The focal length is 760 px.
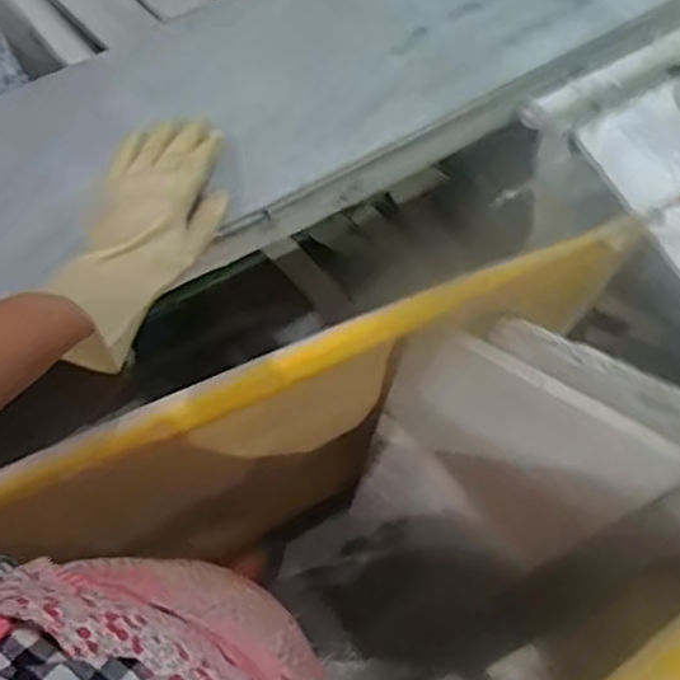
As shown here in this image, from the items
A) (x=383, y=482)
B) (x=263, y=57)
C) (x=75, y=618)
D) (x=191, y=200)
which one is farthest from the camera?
(x=383, y=482)

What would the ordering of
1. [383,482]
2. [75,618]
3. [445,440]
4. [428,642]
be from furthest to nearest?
1. [428,642]
2. [383,482]
3. [445,440]
4. [75,618]

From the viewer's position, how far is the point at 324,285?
946 millimetres

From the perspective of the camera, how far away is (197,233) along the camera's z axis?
58.0 cm

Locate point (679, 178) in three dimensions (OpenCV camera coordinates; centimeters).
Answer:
(32.0, -15.3, 69.4)

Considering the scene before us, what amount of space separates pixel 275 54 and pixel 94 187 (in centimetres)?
19.5

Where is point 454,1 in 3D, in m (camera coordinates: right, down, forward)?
(0.105, -0.310, 0.677)

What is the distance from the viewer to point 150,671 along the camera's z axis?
0.28 metres

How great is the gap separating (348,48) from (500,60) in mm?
137

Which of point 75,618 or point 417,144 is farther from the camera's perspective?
point 417,144

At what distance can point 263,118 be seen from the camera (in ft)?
2.10

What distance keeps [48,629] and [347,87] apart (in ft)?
1.66

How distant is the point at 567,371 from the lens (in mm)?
656

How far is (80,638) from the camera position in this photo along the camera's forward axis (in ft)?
0.89

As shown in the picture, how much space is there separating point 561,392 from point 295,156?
0.31 metres

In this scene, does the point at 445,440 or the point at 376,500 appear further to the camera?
the point at 376,500

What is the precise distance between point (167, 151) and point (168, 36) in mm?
140

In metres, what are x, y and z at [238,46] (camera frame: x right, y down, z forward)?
(-0.088, -0.257, 0.657)

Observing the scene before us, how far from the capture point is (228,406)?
64.8cm

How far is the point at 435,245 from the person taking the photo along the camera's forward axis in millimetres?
941

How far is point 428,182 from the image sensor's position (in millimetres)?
903

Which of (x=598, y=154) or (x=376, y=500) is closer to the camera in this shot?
(x=598, y=154)

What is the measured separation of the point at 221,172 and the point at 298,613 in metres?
0.86
